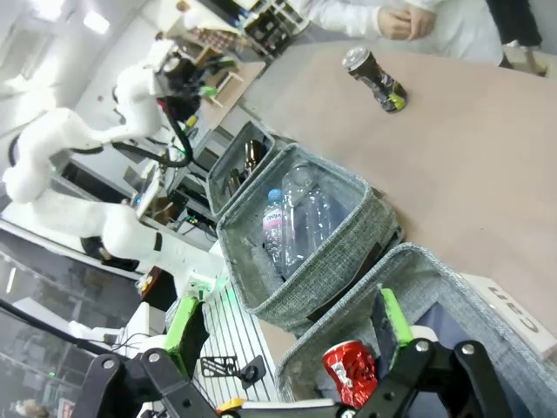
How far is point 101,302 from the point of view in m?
3.29

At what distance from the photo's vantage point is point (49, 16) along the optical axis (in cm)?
241.0

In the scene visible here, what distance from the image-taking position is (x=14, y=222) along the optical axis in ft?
8.95

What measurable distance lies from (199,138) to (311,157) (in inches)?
77.99

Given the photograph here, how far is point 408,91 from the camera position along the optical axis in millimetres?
529

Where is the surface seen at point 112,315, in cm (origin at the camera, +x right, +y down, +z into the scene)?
(-201.4, 120.0, 332.9)

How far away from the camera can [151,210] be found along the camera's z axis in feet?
8.57

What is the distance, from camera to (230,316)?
86.9 cm

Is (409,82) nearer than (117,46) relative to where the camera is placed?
Yes

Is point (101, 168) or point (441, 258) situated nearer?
point (441, 258)

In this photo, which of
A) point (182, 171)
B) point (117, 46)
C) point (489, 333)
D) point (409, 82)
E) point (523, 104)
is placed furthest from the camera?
point (117, 46)

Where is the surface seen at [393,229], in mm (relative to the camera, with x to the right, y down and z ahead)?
(147, 17, 387)

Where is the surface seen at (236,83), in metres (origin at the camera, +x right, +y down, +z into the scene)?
(-0.344, -1.062, 2.360)

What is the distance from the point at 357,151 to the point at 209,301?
0.69m

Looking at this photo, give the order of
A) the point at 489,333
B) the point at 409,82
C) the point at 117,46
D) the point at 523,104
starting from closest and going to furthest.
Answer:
1. the point at 489,333
2. the point at 523,104
3. the point at 409,82
4. the point at 117,46

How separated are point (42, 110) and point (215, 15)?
2.76 m

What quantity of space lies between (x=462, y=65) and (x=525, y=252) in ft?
1.19

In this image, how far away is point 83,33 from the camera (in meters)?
3.01

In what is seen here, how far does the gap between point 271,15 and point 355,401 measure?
5.10 meters

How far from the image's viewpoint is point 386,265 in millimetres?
301

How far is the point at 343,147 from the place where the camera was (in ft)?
1.99

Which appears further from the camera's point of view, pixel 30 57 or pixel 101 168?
pixel 101 168

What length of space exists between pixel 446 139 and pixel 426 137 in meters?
0.04
